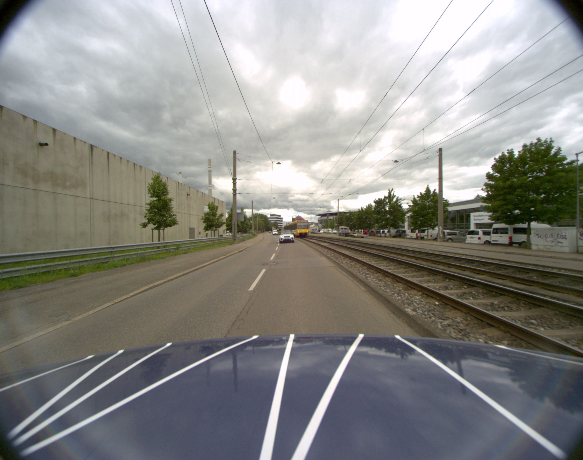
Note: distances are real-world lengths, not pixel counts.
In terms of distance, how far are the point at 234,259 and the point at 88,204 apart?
1052 cm

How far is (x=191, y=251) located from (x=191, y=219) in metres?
13.5

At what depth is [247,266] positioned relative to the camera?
394 inches

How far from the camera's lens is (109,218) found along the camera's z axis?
1500 centimetres

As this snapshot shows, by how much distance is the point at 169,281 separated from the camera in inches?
283

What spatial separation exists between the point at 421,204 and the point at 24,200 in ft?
118

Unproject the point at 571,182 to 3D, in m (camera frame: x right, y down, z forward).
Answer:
(19.97, -3.54, 14.64)

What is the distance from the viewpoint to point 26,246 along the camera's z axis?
1030cm

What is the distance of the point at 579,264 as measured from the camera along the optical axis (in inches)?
385

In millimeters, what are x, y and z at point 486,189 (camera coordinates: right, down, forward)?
(16761, -3704, 17670)

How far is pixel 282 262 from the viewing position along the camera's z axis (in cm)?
1109

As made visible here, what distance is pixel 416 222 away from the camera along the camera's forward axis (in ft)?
98.1

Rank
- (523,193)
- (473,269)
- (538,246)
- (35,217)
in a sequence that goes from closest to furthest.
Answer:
(473,269)
(35,217)
(538,246)
(523,193)

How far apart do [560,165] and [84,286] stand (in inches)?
1111

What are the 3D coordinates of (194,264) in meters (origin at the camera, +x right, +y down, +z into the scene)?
(-5.03, 1.65, 10.55)

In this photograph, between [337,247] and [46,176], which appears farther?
[337,247]

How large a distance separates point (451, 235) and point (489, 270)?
25.9 m

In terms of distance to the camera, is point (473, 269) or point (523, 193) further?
point (523, 193)

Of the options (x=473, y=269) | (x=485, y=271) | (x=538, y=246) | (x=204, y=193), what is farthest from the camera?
(x=204, y=193)

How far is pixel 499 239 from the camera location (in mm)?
20274

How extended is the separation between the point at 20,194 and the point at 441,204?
33.8 m

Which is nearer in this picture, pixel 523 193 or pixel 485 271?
pixel 485 271

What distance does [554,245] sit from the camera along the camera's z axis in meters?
13.4
